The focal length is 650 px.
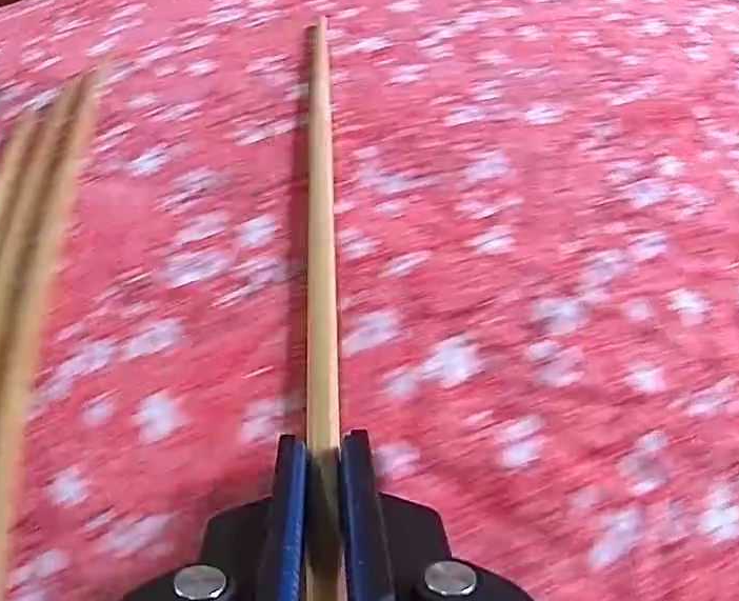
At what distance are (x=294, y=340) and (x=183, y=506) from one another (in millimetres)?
46

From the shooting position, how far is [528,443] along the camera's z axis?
0.131 meters

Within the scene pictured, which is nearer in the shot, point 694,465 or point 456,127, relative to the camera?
point 694,465

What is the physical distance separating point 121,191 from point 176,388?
0.245ft

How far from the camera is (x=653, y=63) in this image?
9.12 inches

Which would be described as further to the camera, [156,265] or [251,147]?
[251,147]

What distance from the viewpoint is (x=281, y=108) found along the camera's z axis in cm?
20.8

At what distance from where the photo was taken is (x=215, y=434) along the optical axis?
0.439 ft

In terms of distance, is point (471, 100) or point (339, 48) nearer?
point (471, 100)

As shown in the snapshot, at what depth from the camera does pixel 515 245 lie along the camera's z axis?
0.167 m

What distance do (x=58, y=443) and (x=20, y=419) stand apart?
0.013 meters

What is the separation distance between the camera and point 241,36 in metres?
0.241

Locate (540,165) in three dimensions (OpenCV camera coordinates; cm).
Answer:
(5.2, -4.0, 18.9)

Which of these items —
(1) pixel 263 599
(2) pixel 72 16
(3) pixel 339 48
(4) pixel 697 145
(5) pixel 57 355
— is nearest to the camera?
(1) pixel 263 599

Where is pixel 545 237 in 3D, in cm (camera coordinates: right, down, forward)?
(4.7, -1.7, 16.8)

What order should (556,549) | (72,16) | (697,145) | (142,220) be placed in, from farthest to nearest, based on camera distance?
(72,16) → (697,145) → (142,220) → (556,549)

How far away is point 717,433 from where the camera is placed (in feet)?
0.425

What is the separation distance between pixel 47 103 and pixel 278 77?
0.089 meters

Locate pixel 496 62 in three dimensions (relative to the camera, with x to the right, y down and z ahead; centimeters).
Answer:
(4.8, -8.7, 22.6)

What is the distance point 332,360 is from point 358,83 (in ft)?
0.381

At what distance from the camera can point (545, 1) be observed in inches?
10.38

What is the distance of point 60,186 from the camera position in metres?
0.183

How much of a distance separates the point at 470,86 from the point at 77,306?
14.7 centimetres
